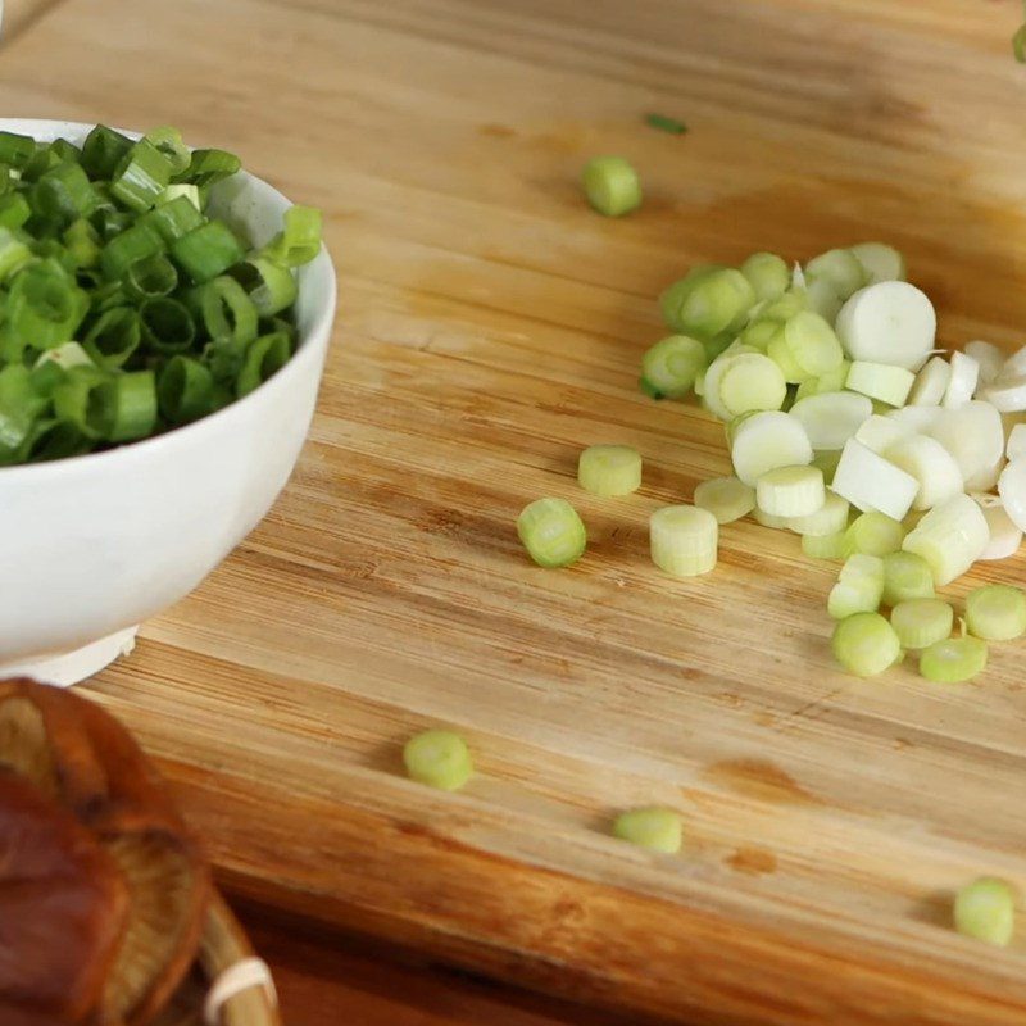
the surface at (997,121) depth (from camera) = 51.4 cm
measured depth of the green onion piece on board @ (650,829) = 34.0 cm
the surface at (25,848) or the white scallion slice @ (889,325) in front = the surface at (25,848)
